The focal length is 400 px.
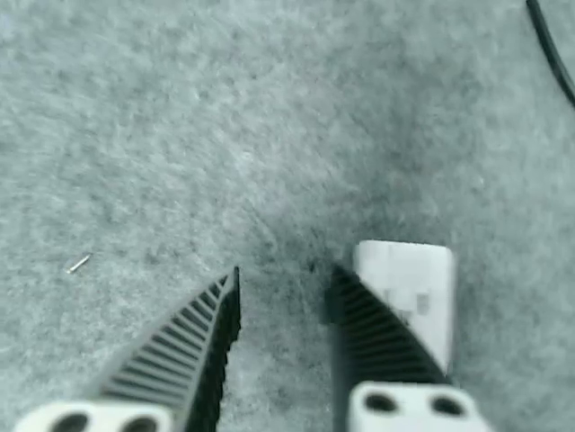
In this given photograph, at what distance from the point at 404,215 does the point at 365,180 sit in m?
0.02

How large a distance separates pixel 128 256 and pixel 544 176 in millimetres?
168

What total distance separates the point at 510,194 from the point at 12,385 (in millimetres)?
202

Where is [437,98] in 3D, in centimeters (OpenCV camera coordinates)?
(6.2, -4.8, 16.7)

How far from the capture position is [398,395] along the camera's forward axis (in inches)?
2.84

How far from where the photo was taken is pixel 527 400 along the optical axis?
0.517 feet

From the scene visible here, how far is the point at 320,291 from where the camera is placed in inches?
6.13

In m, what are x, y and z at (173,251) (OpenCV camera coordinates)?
(-0.042, 0.013, 0.153)

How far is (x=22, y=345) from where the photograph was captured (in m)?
0.15

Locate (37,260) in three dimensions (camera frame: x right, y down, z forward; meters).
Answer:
(-0.091, 0.016, 0.150)

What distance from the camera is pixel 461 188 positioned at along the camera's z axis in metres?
0.16

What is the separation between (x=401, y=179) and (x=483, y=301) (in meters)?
0.06

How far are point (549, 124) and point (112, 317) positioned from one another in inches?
7.48

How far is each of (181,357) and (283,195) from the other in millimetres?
83

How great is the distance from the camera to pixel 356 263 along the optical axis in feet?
0.51

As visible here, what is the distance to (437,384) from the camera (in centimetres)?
7.8

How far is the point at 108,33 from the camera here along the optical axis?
160mm

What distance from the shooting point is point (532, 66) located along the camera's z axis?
0.17 meters
